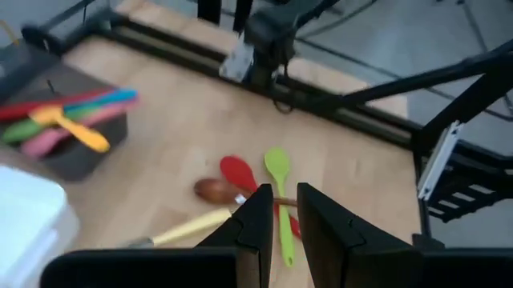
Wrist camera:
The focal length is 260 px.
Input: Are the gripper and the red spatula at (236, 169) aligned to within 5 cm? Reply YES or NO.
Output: NO
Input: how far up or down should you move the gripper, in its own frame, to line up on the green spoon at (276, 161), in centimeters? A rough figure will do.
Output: It's 12 cm down in the gripper's frame.
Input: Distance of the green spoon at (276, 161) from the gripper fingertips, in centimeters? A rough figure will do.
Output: 34 cm from the fingertips.
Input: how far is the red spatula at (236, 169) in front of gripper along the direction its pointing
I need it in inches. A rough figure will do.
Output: The red spatula at (236, 169) is 11 in ahead.
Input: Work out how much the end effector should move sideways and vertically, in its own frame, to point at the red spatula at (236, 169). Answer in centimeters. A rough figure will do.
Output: Move 5 cm left and 12 cm down.
